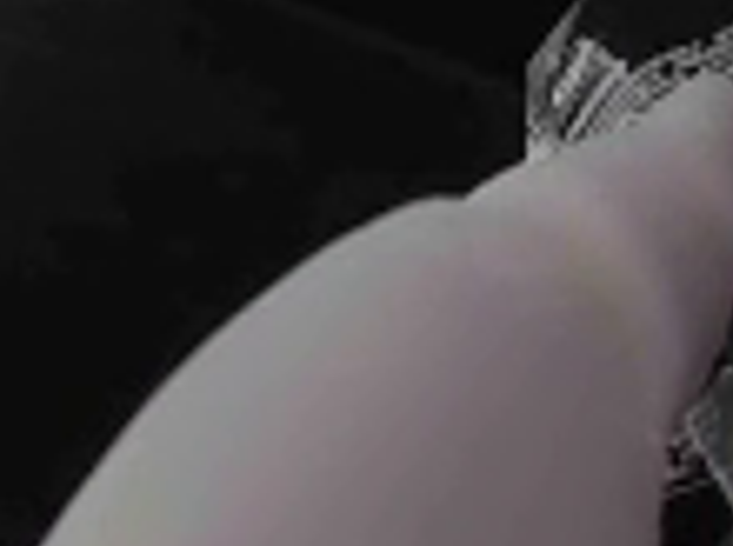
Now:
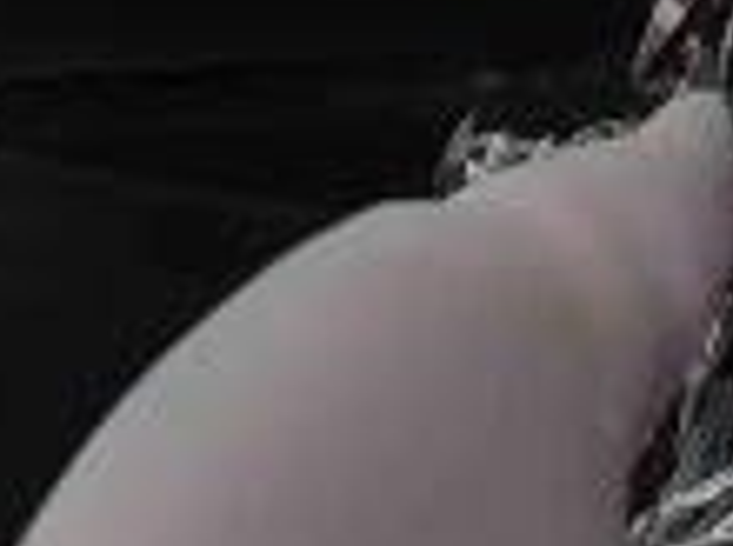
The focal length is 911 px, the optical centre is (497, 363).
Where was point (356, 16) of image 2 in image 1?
out of view
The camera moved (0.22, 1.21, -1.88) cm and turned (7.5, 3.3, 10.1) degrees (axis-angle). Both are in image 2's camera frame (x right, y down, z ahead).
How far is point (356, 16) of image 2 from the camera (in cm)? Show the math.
In image 1: out of view, so can't triangulate
Depth ≈ 118.7 cm
